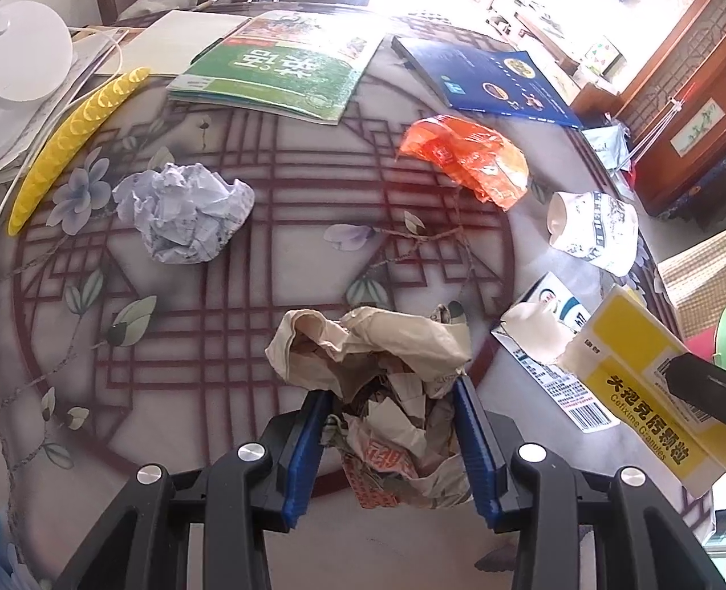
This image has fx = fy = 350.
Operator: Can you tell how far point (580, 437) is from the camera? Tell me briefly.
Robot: Somewhere near 209 millimetres.
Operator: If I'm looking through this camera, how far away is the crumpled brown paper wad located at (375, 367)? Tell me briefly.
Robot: Close to 104 millimetres.
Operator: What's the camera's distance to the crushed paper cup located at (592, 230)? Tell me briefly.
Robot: I'd estimate 246 millimetres.
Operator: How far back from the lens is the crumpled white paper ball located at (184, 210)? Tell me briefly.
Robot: 168 millimetres, roughly.
